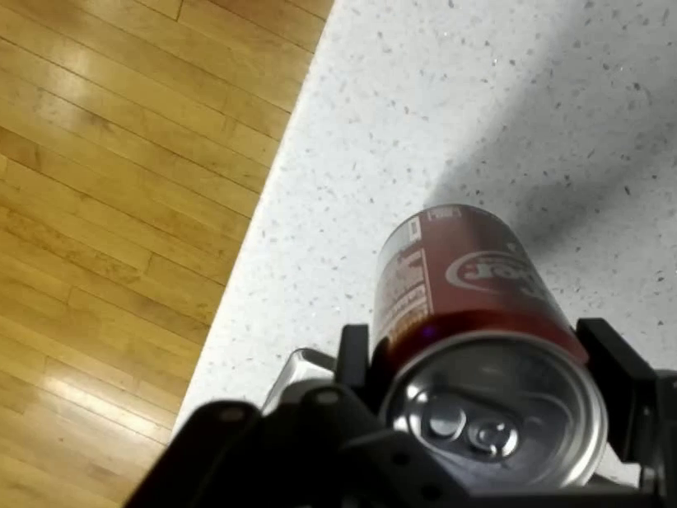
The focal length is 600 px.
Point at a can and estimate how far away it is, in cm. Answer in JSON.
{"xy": [494, 398], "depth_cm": 13.9}
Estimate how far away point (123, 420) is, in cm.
150.9
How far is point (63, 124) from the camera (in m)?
1.183
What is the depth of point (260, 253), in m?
0.281
